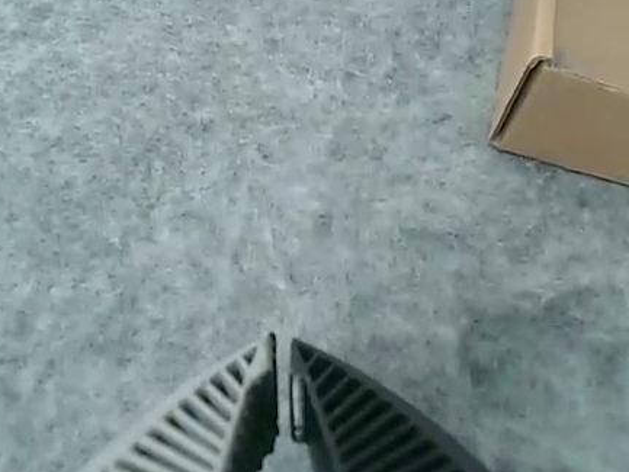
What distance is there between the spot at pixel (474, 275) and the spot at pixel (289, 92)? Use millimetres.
87 millimetres
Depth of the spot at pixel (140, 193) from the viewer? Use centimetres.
20.1 centimetres
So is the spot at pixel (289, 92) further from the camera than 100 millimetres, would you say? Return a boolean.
true
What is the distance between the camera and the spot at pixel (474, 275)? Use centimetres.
19.6 centimetres
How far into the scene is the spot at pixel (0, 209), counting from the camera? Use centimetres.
19.5 centimetres
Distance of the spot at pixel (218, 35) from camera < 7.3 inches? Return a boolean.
false
